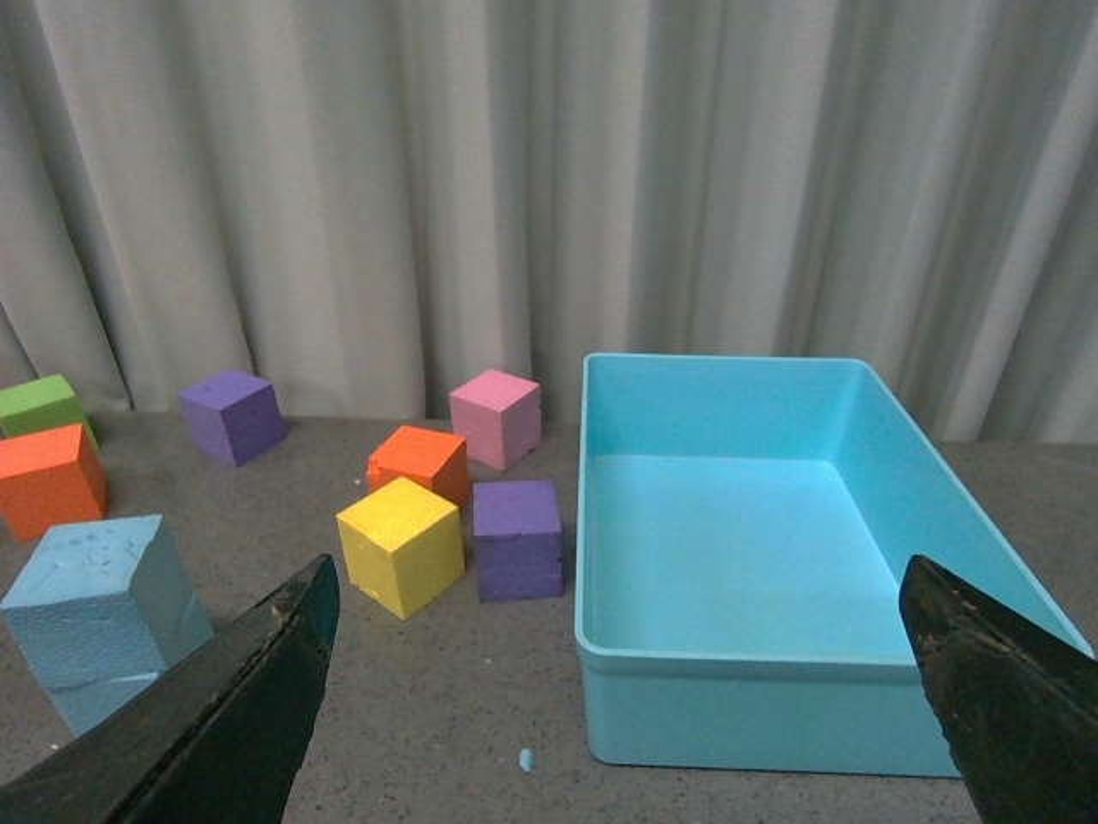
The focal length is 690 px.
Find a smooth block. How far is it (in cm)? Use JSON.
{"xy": [498, 407], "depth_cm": 58.9}
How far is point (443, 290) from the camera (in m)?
0.66
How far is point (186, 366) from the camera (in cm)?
65.8
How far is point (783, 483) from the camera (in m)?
0.59
